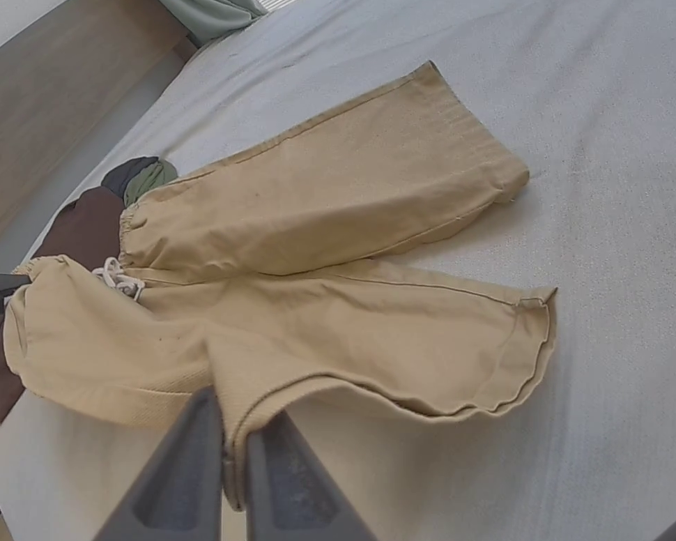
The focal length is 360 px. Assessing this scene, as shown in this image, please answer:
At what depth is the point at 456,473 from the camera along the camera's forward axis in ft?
0.602

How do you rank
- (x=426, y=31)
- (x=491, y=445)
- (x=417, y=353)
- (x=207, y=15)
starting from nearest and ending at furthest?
(x=491, y=445)
(x=417, y=353)
(x=426, y=31)
(x=207, y=15)

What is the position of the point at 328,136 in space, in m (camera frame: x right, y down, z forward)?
(-0.006, -0.155, 0.408)

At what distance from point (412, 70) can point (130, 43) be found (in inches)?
43.46

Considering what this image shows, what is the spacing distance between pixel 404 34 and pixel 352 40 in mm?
116

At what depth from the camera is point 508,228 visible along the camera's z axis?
25.2 centimetres

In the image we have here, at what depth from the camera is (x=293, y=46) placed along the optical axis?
2.199ft

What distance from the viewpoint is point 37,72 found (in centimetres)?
70.7

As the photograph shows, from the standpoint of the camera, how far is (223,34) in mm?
1085

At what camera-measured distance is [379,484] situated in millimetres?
195

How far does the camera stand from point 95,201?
1.811ft

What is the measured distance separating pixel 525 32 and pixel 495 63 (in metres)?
0.065

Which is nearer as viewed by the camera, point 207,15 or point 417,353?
point 417,353

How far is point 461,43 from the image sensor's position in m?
0.404

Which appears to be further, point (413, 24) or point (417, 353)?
point (413, 24)

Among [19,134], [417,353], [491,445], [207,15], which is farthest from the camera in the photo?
[207,15]

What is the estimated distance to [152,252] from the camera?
15.16 inches

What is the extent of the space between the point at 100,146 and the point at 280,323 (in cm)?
101.8

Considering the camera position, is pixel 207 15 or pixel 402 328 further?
pixel 207 15

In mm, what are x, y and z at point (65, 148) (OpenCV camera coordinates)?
(-788, -340, 811)

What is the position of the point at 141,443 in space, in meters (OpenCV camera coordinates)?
(-0.158, 0.157, 0.273)

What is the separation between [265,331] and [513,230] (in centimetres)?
20.0

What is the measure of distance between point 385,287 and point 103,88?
114.9 cm
